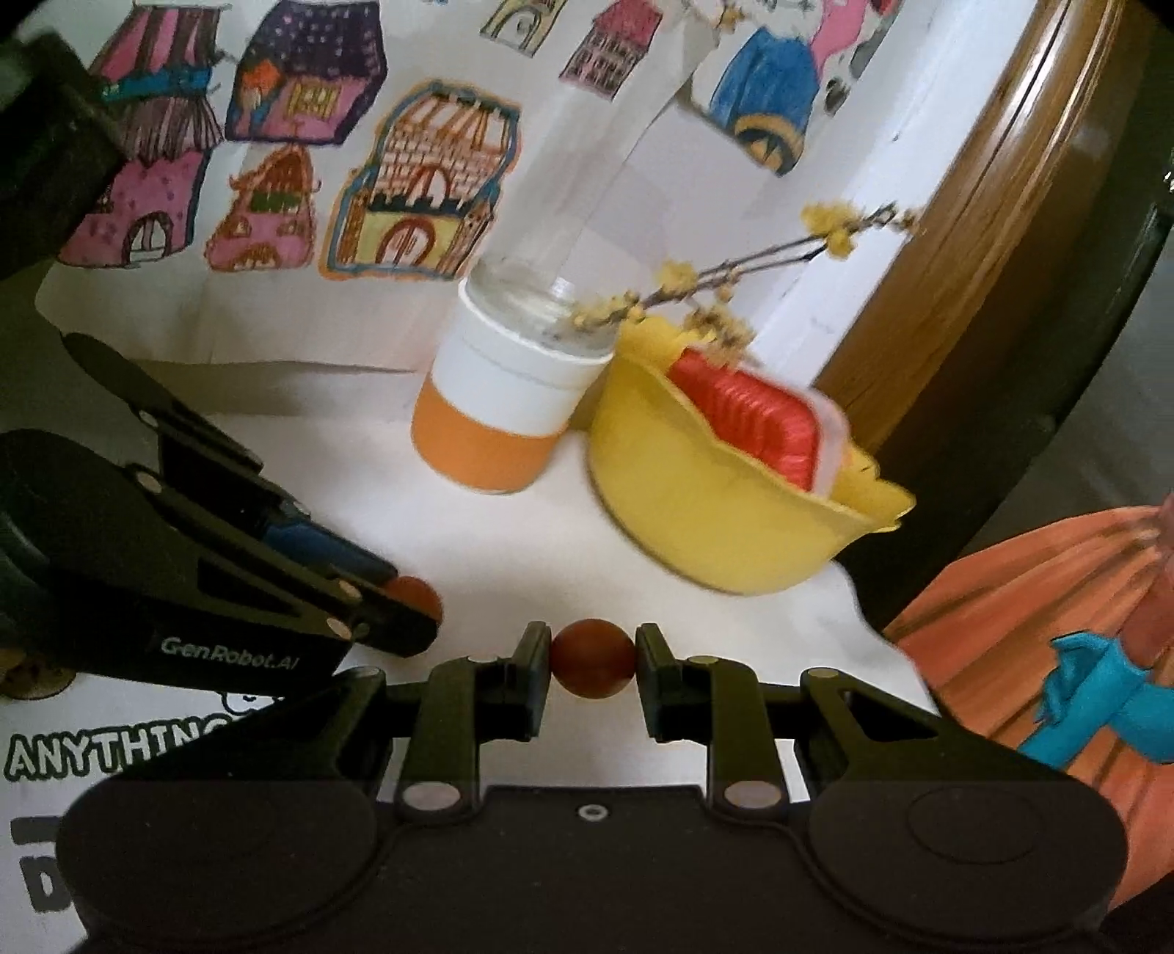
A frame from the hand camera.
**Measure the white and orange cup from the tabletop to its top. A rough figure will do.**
Roughly 86 millimetres

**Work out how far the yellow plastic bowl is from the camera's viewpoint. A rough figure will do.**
Roughly 264 millimetres

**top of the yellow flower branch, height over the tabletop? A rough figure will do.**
Roughly 213 millimetres

